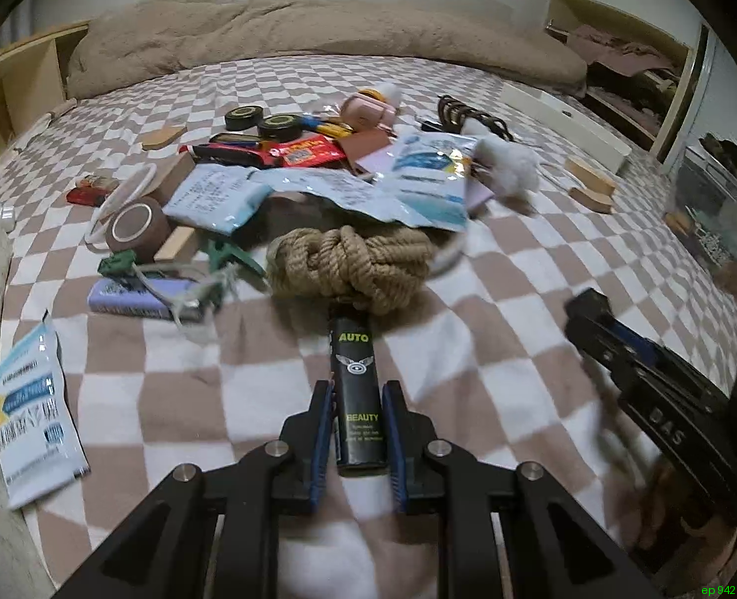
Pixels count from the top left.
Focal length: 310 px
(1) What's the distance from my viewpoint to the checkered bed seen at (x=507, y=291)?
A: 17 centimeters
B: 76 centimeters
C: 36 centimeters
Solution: A: 17 centimeters
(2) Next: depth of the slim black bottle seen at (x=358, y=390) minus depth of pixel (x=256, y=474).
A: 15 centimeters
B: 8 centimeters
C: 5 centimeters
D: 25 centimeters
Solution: C: 5 centimeters
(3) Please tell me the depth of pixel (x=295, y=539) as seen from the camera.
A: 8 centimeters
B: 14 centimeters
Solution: A: 8 centimeters
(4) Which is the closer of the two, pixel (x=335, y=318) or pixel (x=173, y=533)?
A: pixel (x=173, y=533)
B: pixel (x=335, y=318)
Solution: A: pixel (x=173, y=533)
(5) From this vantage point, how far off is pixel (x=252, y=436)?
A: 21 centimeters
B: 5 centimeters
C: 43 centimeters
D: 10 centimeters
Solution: D: 10 centimeters
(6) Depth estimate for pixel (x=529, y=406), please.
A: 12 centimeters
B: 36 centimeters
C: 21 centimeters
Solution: A: 12 centimeters
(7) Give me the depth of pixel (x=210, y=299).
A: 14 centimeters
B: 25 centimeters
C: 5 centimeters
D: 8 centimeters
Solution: A: 14 centimeters
